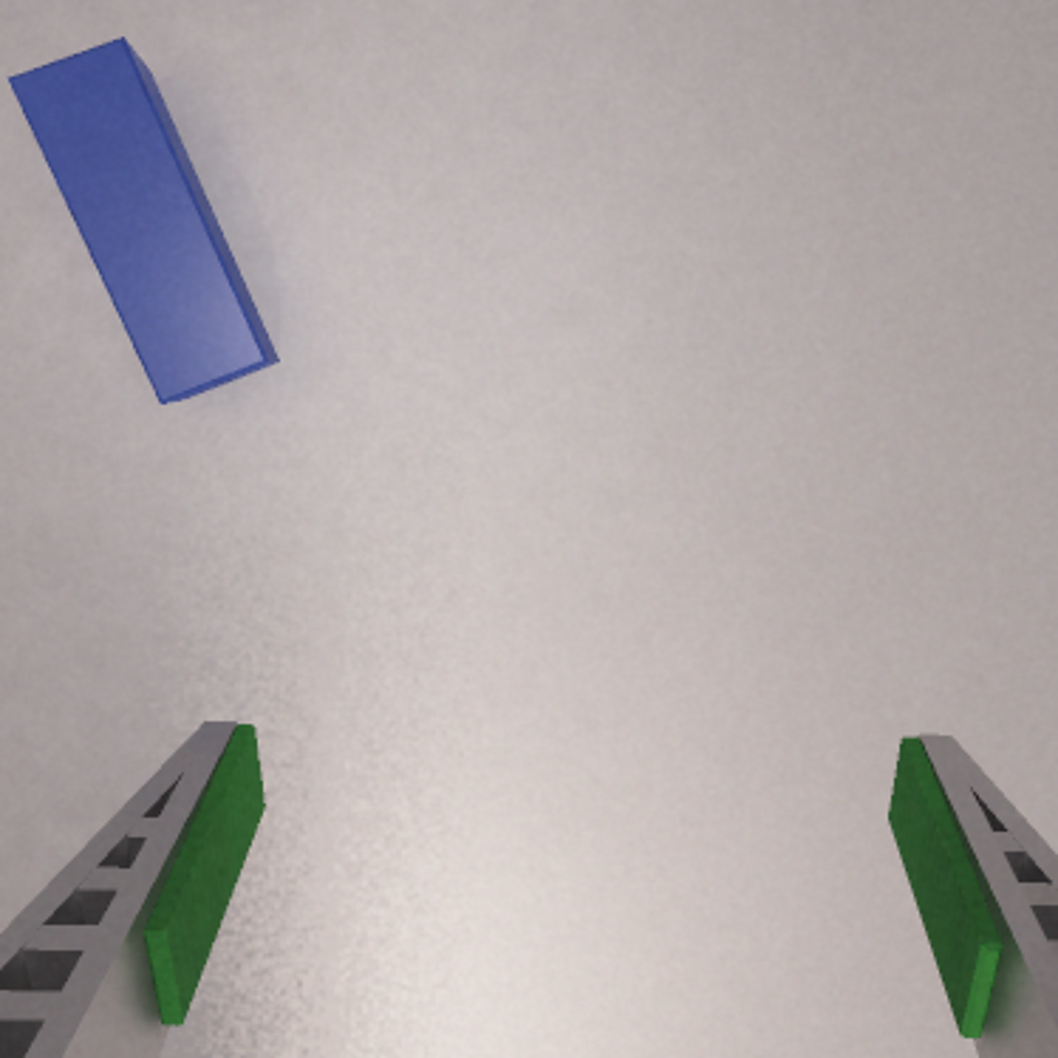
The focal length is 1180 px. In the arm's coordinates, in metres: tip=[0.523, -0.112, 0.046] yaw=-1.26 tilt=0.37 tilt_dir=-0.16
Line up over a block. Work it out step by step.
Block: at (145, 219)
Where the gripper would land: (475, 563)
Error right in the picture ~ -0.066 m
Error up in the picture ~ 0.073 m
Picture right, in the arm's axes = (cos(yaw), sin(yaw)) = (cos(-1.26), sin(-1.26)) = (0.306, -0.952)
Picture up, in the arm's axes = (-sin(yaw), cos(yaw)) = (0.952, 0.306)
Move = error right * picture right + error up * picture up = -0.066 * (0.306, -0.952) + 0.073 * (0.952, 0.306) = (0.049, 0.085) m
New position = tip + move = (0.523, -0.112) + (0.049, 0.085) = (0.572, -0.027) m
Distance to move = sqrt(0.049**2 + 0.085**2) = 0.098 m
Already lined up (within 0.02 m)? 0.098 >= 0.02, so no
